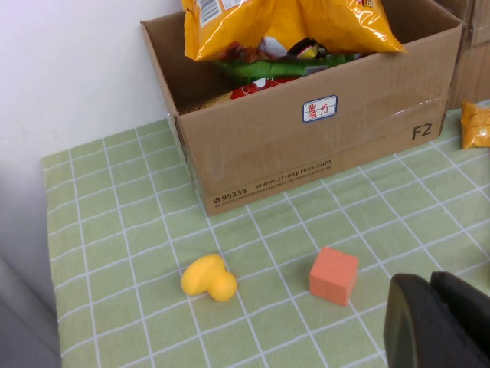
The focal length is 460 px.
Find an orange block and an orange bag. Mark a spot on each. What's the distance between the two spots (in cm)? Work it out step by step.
Orange block: at (334, 271), depth ≈ 44.1 cm
Orange bag: at (475, 119), depth ≈ 57.7 cm
Difference across the image ≈ 26.1 cm
Depth difference = 57.7 − 44.1 = 13.6 cm
Straight-line distance = √(difference across the image² + depth difference²) = √(26.1² + 13.6²) = 29.4 cm
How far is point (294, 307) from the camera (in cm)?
45.8
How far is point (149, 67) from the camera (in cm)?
63.0
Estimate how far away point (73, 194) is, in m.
0.612
